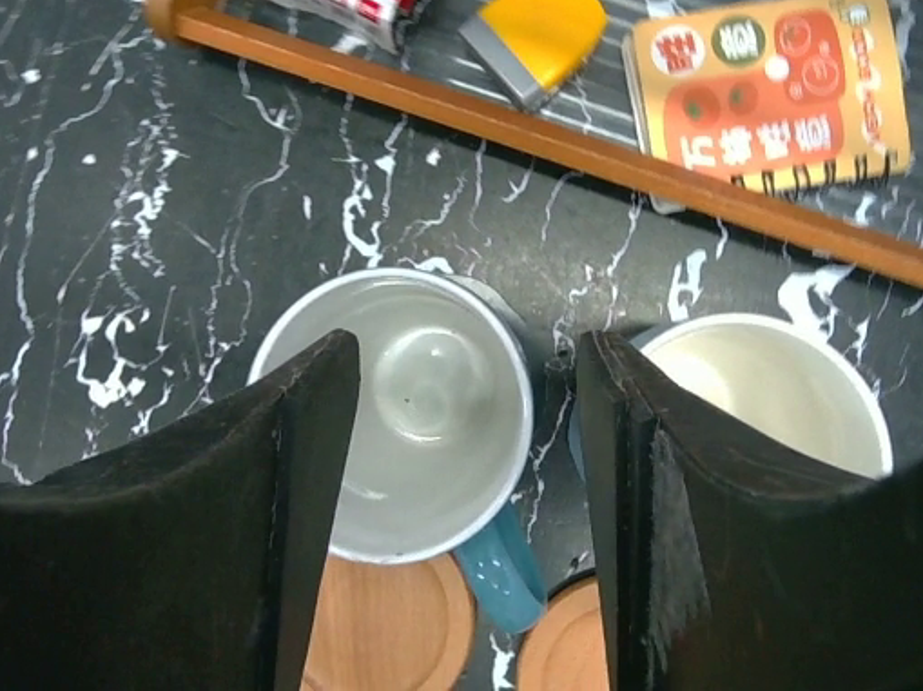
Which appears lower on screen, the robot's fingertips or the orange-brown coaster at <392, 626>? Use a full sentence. In the camera image, the orange-brown coaster at <392, 626> appears lower than the robot's fingertips.
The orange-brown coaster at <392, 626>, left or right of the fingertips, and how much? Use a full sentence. The side-to-side move that centers the gripper on the orange-brown coaster at <392, 626> is 38 millimetres left.
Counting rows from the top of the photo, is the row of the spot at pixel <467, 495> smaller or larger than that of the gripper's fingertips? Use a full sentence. The row number is larger for the spot at pixel <467, 495>.
